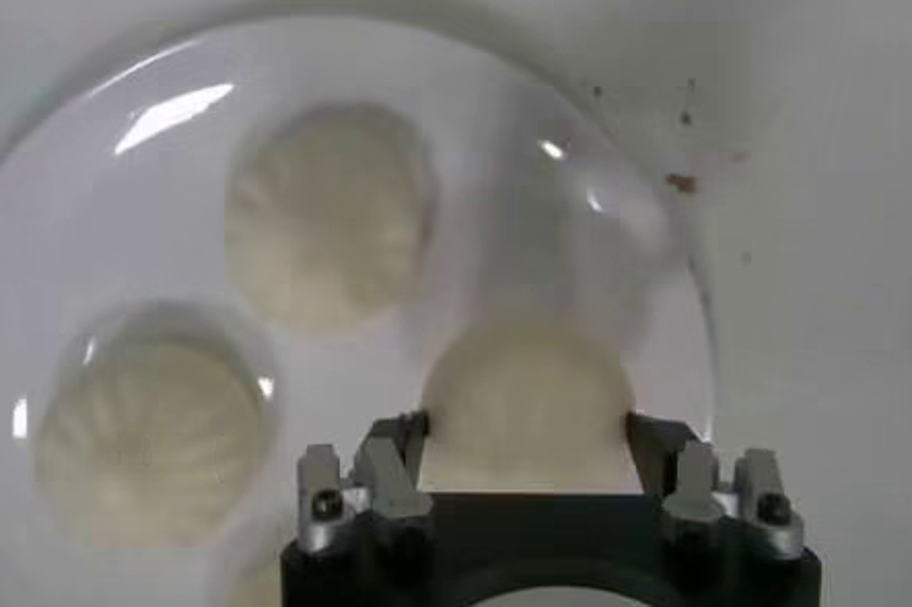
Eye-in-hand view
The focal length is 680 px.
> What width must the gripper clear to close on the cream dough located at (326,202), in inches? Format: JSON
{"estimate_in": 3.0}
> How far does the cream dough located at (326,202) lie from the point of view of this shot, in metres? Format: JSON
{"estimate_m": 0.264}
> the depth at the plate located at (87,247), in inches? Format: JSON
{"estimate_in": 10.5}
